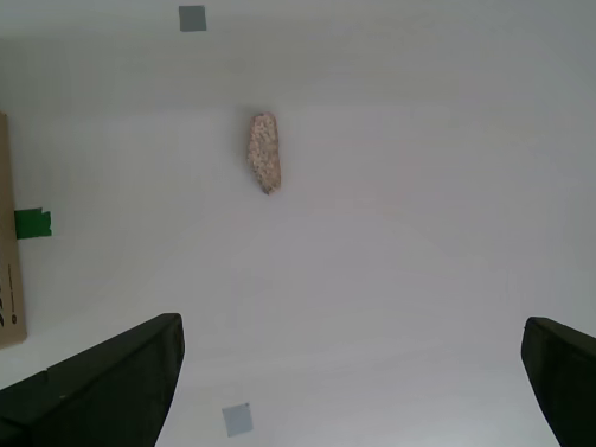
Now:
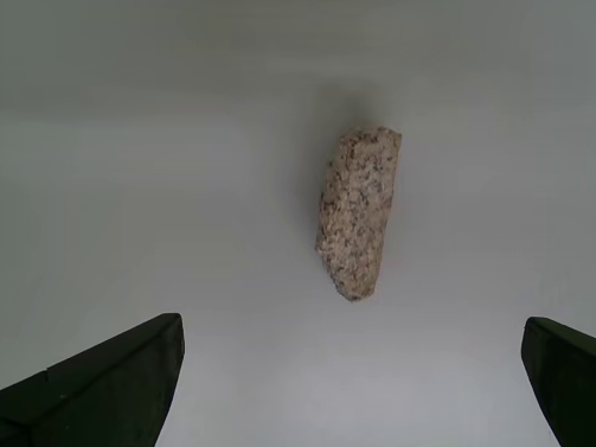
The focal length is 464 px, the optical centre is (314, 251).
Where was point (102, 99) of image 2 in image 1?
[153, 123]
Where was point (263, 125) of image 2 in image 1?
[221, 125]
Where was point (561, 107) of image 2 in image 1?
[348, 103]
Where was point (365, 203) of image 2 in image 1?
[263, 140]
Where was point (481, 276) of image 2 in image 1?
[331, 180]
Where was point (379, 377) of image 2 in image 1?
[293, 235]
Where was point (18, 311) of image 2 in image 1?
[119, 218]
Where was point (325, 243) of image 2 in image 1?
[249, 156]
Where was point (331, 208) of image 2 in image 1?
[250, 143]
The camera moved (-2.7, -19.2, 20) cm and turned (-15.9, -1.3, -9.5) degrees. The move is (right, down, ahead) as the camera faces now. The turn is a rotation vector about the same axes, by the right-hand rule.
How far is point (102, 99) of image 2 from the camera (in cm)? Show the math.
Match in image 1: (153, 123)
Lens distortion: small
With the camera's turn undone = (153, 123) rotated by (15.9, 1.3, 9.5) degrees = (181, -58)
Disparity in y = -58 − 99 = -157 px
Pixels from centre = -58 − 251 = -309 px
Depth = (focal length × move down − pixels from centre × move ahead) / disparity = (464 × (-19.2) − (-309) × 20) / (-157) = (-8908.8 − (-6180)) / (-157) = -2728.8 / (-157) = 17.4 cm
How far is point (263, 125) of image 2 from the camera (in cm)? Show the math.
Match in image 1: (221, 125)
Lens distortion: small
With the camera's turn undone = (221, 125) rotated by (15.9, 1.3, 9.5) degrees = (257, -43)
Disparity in y = -43 − 125 = -168 px
Pixels from centre = -43 − 251 = -294 px
Depth = (focal length × move down − pixels from centre × move ahead) / disparity = (464 × (-19.2) − (-294) × 20) / (-168) = (-8908.8 − (-5880)) / (-168) = -3028.8 / (-168) = 18.0 cm
